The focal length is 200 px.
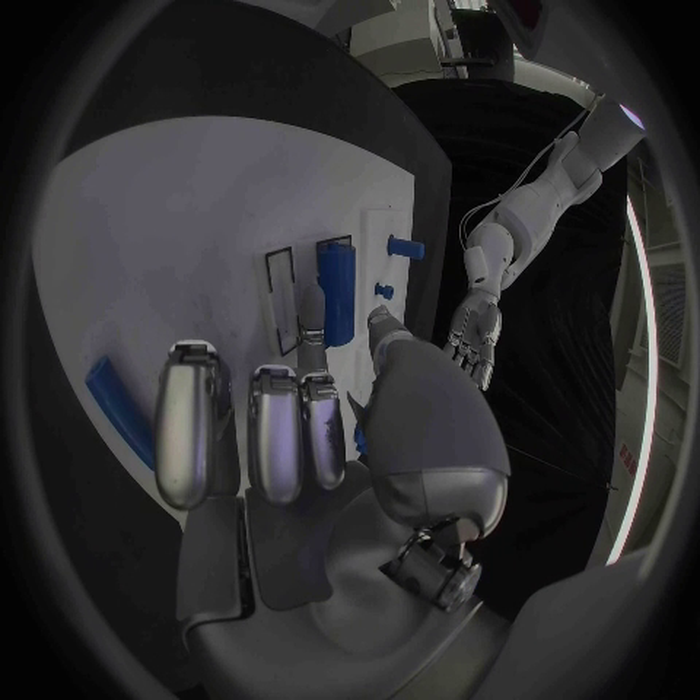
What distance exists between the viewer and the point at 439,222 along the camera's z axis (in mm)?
437

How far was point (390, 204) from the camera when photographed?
0.21m

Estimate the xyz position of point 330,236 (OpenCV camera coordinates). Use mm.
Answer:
(-12, -73, 151)

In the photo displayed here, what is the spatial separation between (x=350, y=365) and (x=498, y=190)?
4.142 feet

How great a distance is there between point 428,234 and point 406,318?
163 millimetres

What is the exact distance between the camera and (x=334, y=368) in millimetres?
202

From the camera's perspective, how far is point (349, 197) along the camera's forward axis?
15.6 cm

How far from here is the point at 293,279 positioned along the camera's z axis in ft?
0.39

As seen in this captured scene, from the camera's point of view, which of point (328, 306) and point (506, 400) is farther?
point (506, 400)

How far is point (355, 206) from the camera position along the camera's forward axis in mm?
165

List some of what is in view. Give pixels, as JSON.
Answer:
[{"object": "blue bar", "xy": [117, 410]}]

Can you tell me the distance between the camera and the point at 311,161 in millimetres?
117

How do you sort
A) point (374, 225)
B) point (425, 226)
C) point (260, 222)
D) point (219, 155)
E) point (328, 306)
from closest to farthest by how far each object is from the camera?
point (219, 155) → point (260, 222) → point (328, 306) → point (374, 225) → point (425, 226)

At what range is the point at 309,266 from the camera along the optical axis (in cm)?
12.5

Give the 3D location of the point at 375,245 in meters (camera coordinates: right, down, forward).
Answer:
(0.033, -0.089, 0.200)

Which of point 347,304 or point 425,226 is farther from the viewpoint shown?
point 425,226

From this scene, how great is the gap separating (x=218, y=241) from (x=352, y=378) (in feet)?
0.61

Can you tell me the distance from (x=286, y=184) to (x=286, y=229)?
0.081 ft
